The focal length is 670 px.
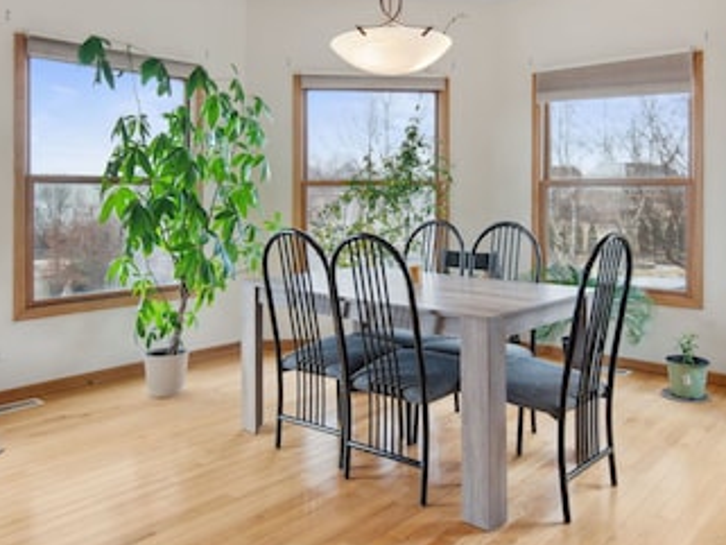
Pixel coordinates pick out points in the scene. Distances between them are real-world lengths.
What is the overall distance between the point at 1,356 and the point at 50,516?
171 centimetres

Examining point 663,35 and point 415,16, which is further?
point 415,16

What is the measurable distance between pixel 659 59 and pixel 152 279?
3.53 metres

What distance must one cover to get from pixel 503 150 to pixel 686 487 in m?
2.91

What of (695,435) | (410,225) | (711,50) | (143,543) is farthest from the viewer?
(410,225)

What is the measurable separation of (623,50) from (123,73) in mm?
3258

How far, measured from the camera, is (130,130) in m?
4.00

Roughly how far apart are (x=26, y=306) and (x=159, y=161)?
1162mm

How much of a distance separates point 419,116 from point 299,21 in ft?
3.73

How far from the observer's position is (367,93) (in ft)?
16.3

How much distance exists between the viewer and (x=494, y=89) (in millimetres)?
4963

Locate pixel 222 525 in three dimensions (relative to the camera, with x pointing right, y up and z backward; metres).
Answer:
(-0.49, -0.89, -2.51)

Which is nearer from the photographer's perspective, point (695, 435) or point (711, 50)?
point (695, 435)

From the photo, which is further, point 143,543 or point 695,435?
point 695,435

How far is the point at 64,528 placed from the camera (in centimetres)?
254

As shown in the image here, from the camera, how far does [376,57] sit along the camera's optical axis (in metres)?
2.91

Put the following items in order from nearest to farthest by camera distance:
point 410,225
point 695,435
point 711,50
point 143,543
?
point 143,543, point 695,435, point 711,50, point 410,225

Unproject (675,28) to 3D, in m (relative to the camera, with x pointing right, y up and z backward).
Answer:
(2.02, 1.58, -4.07)

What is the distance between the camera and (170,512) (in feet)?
8.62

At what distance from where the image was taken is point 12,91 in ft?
12.9

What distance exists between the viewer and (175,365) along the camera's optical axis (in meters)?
4.09

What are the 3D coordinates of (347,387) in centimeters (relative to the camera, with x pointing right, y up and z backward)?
(-5, -46, -279)

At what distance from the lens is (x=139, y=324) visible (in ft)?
13.4
